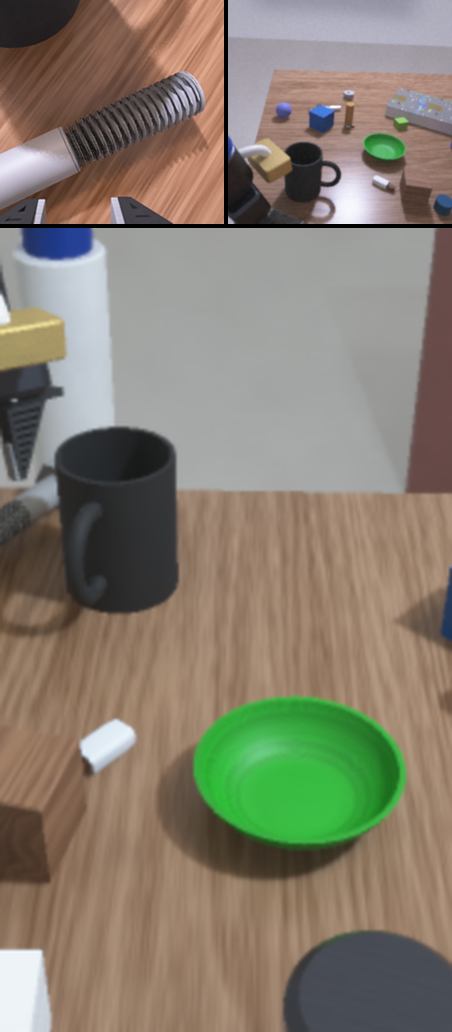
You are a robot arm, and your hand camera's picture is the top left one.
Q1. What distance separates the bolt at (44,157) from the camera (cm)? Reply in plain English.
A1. The camera is separated from the bolt at (44,157) by 8.8 cm.

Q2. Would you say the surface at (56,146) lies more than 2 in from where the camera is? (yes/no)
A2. Yes.

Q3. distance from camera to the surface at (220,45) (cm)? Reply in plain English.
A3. In camera coordinates, the surface at (220,45) has a depth of 13.3 cm.

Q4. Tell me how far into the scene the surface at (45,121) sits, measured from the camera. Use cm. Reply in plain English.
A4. The surface at (45,121) lies at roughly 11.5 cm from the camera.

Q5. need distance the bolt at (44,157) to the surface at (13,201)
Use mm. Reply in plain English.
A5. distance from the bolt at (44,157) to the surface at (13,201) is roughly 21 mm

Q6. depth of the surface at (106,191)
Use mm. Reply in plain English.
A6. The distance from the camera to the surface at (106,191) is 115 mm.

